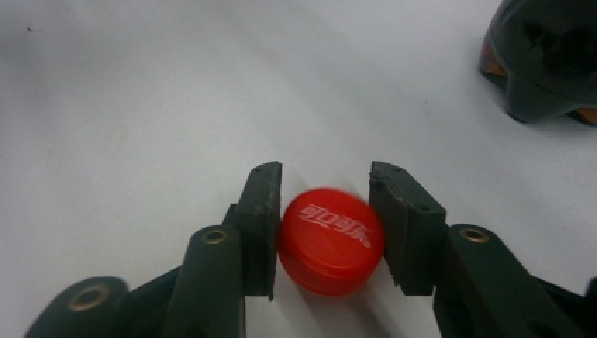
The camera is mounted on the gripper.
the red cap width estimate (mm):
24
